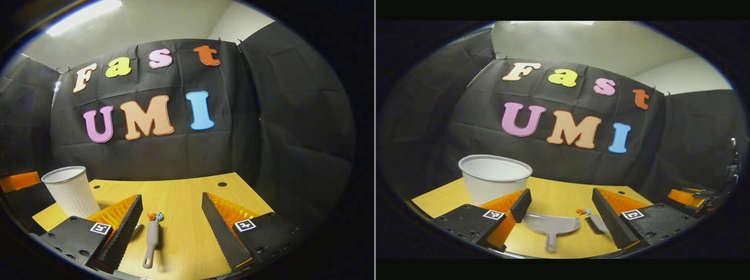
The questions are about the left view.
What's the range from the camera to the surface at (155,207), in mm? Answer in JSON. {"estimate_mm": 417}
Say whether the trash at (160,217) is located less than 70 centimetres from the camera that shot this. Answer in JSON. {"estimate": true}
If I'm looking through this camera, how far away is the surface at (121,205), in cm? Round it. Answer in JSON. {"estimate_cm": 9}
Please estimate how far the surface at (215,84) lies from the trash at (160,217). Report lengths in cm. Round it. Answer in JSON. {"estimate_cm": 74}
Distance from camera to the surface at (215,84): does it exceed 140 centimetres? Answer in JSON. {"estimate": false}
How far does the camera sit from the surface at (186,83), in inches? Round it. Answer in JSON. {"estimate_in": 25}
